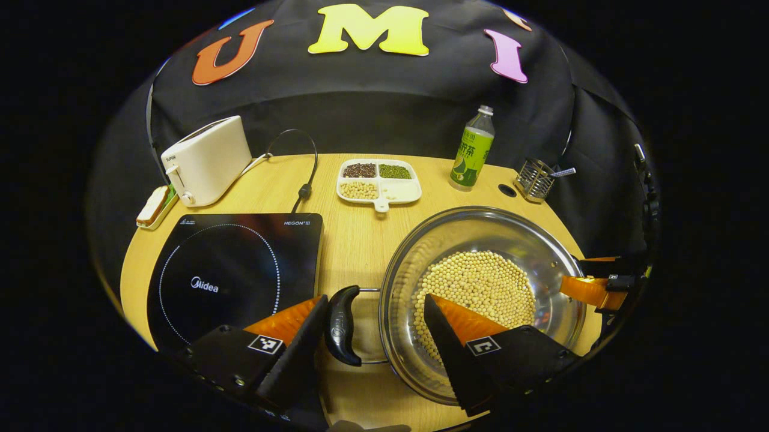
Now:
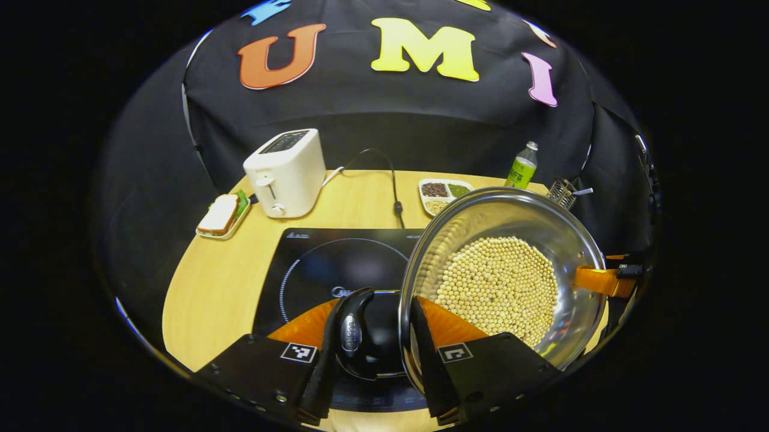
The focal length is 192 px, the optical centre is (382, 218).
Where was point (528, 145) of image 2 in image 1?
[481, 110]
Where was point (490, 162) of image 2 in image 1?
[442, 142]
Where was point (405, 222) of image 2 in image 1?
[309, 207]
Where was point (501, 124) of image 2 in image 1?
[458, 100]
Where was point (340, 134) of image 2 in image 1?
[275, 119]
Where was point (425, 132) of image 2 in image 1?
[364, 111]
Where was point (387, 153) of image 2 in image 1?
[322, 136]
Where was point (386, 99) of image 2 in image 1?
[319, 79]
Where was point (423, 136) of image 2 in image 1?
[362, 116]
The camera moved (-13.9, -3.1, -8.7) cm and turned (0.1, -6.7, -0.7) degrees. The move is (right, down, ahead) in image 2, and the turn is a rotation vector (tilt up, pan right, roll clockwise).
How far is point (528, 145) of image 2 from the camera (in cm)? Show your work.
Match in image 1: (481, 110)
Lens distortion: too large to triangulate
Depth by eye ≈ 34.4 cm
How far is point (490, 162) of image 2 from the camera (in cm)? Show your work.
Match in image 1: (442, 142)
Lens distortion: too large to triangulate
Depth by eye ≈ 65.6 cm
